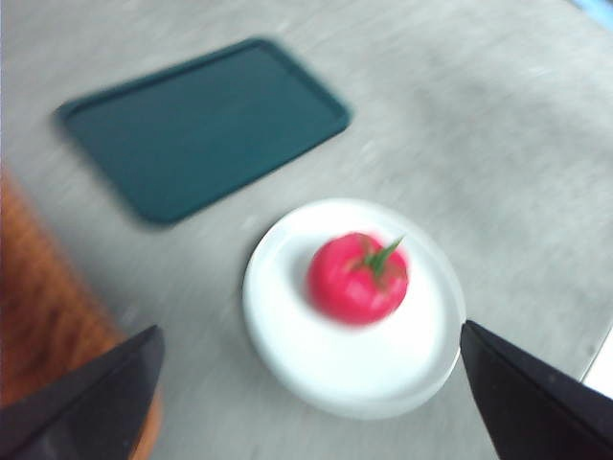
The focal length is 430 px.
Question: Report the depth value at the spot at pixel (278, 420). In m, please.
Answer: It's 0.314 m away.

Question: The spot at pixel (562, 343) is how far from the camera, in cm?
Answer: It's about 40.6 cm away.

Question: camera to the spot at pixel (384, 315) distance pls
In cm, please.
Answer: I'd estimate 33.7 cm.

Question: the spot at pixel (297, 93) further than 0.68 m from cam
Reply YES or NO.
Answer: NO.

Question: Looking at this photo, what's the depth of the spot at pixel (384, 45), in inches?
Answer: Looks like 23.2 in.

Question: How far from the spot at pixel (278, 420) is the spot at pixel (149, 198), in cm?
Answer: roughly 21.2 cm

